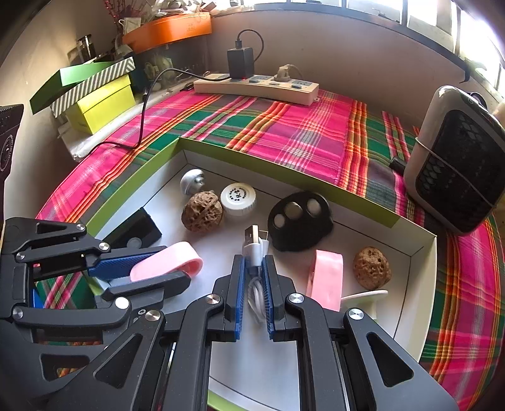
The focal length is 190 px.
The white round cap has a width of 0.03 m.
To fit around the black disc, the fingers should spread 0.05 m.
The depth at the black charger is 0.29 m.
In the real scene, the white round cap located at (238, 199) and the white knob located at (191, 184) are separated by 0.04 m, point to point.
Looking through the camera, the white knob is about 0.15 m away.
